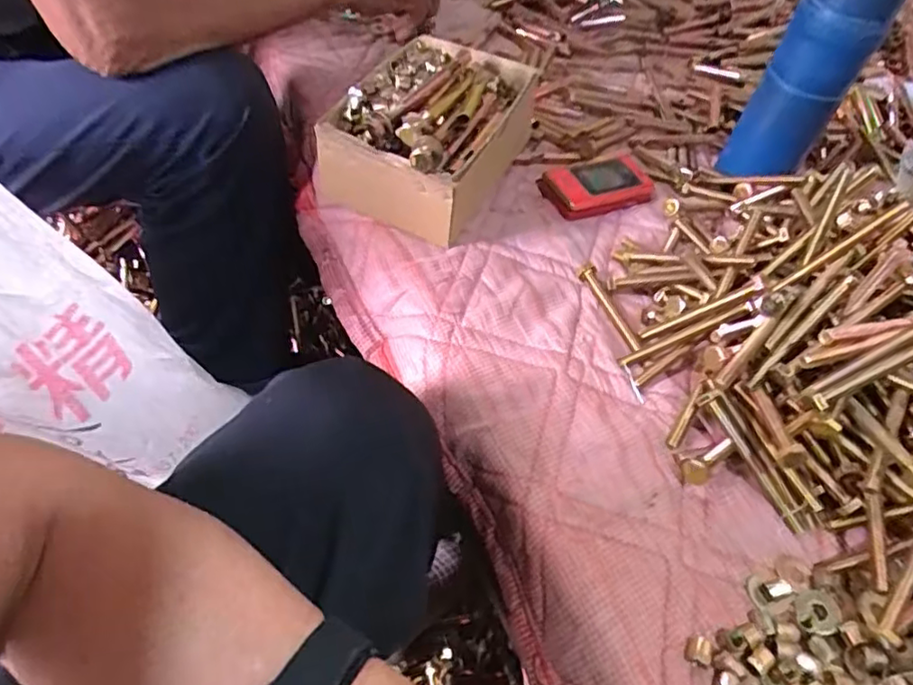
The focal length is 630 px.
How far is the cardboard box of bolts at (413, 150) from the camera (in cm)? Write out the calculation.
Edges: (325, 113), (503, 175)
Physical span ≈ 16.9 cm
Apparent span = √((503 − 325)² + (175 − 113)²) = 188 px
Depth = focal length × physical span / apparent span = 630 × 16.9 / 188 = 56.6 cm
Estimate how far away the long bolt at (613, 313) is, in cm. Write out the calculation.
Edges: (583, 266), (636, 351)
Physical span ≈ 8.2 cm
Apparent span = √((636 − 583)² + (351 − 266)²) = 100 px
Depth = focal length × physical span / apparent span = 630 × 8.2 / 100 = 51.7 cm
